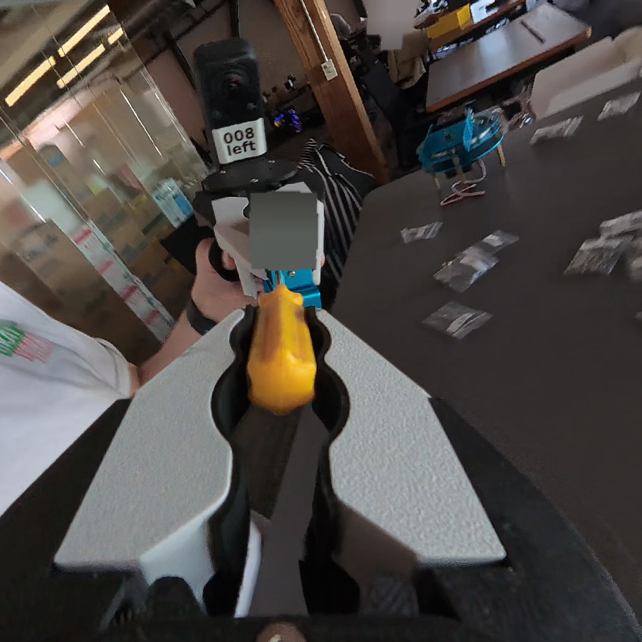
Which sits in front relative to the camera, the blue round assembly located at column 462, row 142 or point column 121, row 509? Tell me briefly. The nearer one is point column 121, row 509.
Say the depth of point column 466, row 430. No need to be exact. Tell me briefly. Roughly 87 mm.
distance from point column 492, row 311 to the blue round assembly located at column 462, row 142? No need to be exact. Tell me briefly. It's about 302 mm.
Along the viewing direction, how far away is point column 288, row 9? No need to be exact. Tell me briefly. Roughly 3346 mm from the viewpoint.
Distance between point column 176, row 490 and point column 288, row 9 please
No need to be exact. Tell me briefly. Around 4007 mm, point to point.
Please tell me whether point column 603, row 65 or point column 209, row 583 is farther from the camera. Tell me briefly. It would be point column 603, row 65.
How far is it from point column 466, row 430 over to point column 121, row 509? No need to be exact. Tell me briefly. ~65 mm
